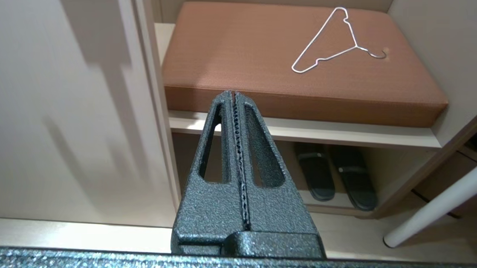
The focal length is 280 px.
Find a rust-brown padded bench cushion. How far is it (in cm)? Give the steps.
Location: (251, 47)
Edges: (166, 53), (427, 71)
Span in pixels = √((427 − 166)² + (71 − 53)²) = 262 px
Physical span ≈ 67.7 cm
Depth = focal length × physical span ÷ span in pixels = 280 × 67.7 ÷ 262 = 72.4 cm
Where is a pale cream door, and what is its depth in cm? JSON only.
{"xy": [17, 110], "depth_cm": 53.4}
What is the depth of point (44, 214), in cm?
91.3
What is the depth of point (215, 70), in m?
0.700
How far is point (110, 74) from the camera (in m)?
0.456
